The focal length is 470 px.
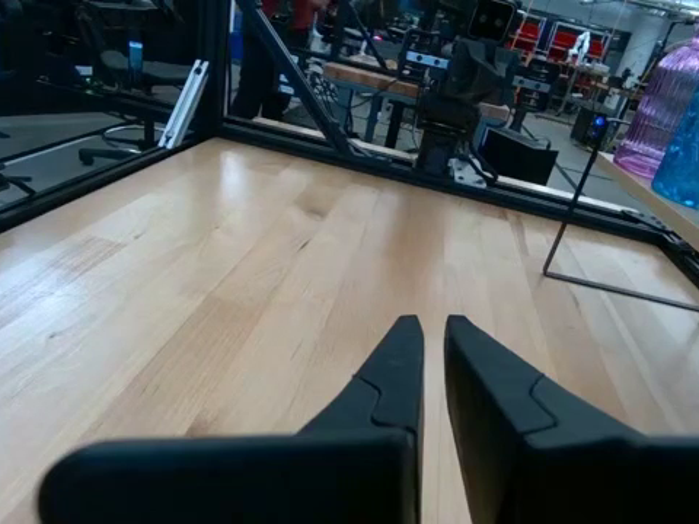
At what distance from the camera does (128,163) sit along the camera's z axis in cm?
58.1

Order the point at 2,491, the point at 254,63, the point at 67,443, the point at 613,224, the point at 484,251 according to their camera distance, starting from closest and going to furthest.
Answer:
the point at 2,491 → the point at 67,443 → the point at 484,251 → the point at 613,224 → the point at 254,63

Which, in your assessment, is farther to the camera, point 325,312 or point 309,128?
point 309,128

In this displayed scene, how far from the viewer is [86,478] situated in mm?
36

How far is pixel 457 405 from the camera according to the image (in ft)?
0.285

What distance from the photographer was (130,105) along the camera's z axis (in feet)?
2.571

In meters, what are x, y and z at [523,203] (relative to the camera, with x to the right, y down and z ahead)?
(0.267, -0.090, 0.704)

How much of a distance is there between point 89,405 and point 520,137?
125.49 inches

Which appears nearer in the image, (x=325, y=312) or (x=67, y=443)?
(x=67, y=443)

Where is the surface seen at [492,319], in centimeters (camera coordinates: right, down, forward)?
(13.0, 5.2, 41.8)

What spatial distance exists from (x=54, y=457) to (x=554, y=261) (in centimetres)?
52.1

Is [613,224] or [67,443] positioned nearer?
[67,443]

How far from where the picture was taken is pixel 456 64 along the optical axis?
1.695 ft

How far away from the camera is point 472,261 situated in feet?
1.707

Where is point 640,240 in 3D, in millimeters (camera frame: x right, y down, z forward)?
(445, -32, 689)

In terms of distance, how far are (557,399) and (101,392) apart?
0.904 ft

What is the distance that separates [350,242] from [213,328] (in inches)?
7.96

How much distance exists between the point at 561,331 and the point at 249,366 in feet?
0.926

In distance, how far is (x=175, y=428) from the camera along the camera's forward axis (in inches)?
10.29

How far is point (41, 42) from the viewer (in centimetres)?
77.5

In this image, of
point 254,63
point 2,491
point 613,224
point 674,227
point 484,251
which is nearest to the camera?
point 2,491

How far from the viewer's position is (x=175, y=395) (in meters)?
0.282

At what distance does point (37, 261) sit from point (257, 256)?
170 mm
